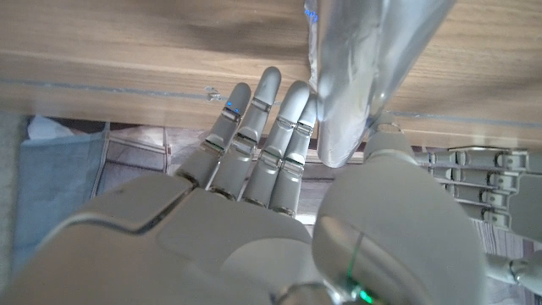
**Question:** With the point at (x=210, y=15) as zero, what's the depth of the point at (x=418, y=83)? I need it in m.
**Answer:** About 0.062 meters further away.

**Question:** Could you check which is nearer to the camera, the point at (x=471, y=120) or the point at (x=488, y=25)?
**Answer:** That's the point at (x=488, y=25).

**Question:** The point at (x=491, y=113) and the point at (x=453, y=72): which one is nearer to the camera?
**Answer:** the point at (x=453, y=72)

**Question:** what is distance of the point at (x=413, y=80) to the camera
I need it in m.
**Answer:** It's 0.198 meters away.

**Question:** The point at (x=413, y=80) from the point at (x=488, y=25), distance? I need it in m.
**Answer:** Roughly 0.074 meters.

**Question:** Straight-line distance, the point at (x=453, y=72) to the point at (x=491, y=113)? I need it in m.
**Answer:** It's about 0.153 meters.

